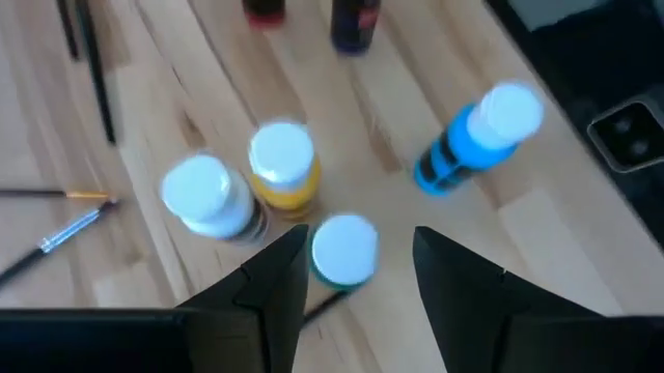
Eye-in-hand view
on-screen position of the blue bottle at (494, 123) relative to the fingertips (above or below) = Above.
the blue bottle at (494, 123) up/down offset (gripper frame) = Up by 3 cm.
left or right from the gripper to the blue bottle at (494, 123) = Right.
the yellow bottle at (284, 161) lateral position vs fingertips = Left by 3 cm.
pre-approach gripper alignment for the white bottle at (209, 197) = Left by 6 cm, up by 1 cm.
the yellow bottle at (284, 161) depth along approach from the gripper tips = 4 cm.
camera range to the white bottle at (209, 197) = 13 cm.
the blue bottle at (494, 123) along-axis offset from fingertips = 5 cm.
